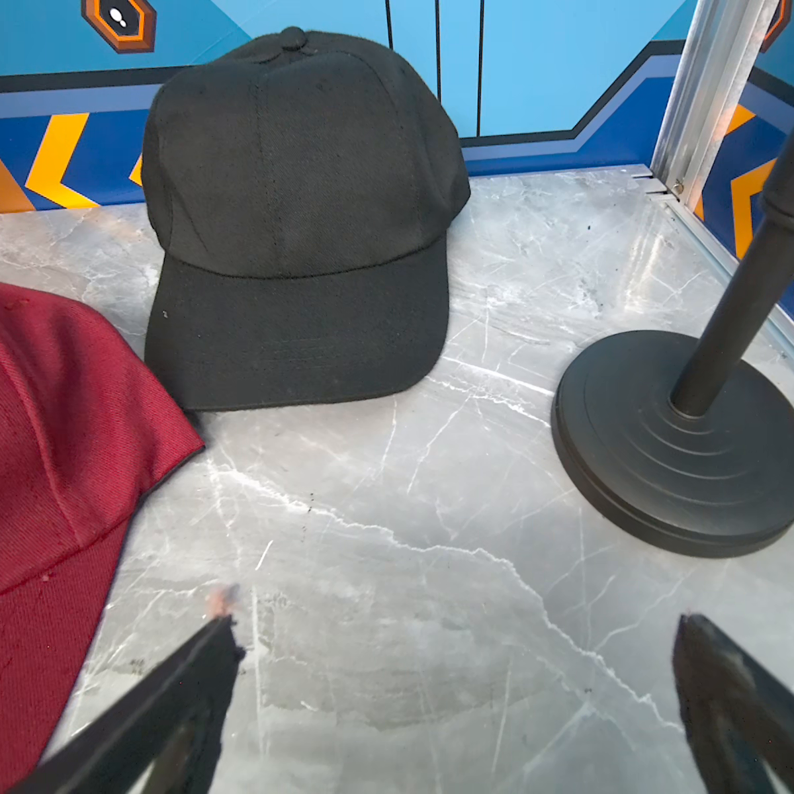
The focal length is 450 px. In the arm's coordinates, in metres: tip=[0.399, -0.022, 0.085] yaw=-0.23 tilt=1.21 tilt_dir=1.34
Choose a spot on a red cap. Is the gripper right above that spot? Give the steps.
Red cap: pixel (8, 428)
Where the gripper would land: (457, 710)
Offset right in the image ≈ -0.155 m
Offset up in the image ≈ 0.065 m
Image right, in the arm's axes = (cos(yaw), sin(yaw)) = (cos(-0.23), sin(-0.23)) = (0.974, -0.228)
Image up, in the arm's axes = (-sin(yaw), cos(yaw)) = (0.228, 0.974)
Move = offset right × image right + offset up × image up = -0.155 × (0.974, -0.228) + 0.065 × (0.228, 0.974) = (-0.136, 0.099) m
Target = tip + move = (0.399, -0.022) + (-0.136, 0.099) = (0.263, 0.077) m
Distance to move = √((-0.136)² + 0.099²) = 0.168 m
Lined up (within 0.02 m)? 0.168 ≥ 0.02, so no
